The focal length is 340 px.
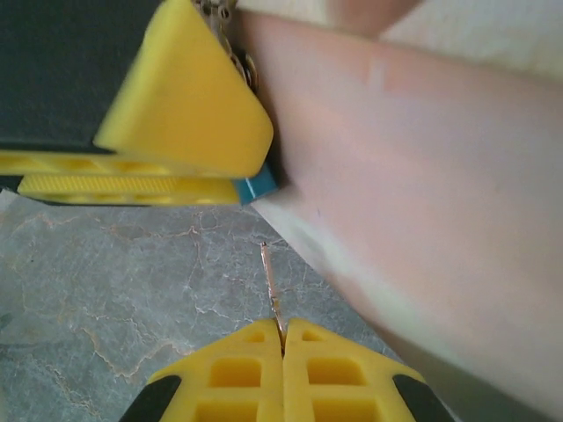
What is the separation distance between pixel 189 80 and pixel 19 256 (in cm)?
52.9

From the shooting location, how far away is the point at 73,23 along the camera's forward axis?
6.1cm

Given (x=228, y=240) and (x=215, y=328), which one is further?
(x=228, y=240)

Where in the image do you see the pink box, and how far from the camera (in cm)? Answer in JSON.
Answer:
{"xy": [422, 175], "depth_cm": 6.0}

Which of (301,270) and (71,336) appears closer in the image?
(301,270)

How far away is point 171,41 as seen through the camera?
0.07 m

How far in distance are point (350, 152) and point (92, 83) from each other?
0.168 ft

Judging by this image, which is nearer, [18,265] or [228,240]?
[228,240]

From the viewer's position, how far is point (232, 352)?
73 millimetres

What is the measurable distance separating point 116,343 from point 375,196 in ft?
0.95

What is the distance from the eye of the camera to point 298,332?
8.3 cm

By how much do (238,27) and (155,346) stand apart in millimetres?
243

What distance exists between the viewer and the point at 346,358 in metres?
0.07

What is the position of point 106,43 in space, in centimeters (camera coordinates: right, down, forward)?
(-3.3, -3.0, 6.2)

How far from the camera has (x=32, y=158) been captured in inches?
2.60

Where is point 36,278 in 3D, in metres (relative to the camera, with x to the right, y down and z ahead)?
(-0.298, 0.084, 0.408)

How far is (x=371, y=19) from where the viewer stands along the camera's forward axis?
0.06m

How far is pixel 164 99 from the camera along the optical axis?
0.216ft
